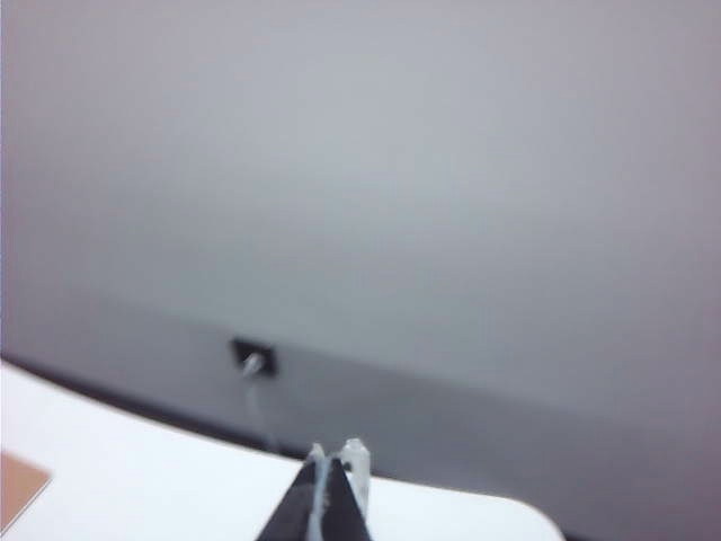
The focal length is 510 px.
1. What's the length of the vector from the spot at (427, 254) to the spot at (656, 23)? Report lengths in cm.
36.2
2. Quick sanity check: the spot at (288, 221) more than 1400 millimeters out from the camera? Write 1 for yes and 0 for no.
0
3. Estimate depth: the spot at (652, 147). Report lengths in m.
0.543
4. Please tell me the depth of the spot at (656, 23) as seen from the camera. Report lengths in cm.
47.7
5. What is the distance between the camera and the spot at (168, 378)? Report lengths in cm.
112.9
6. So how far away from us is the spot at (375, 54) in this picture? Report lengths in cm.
56.6
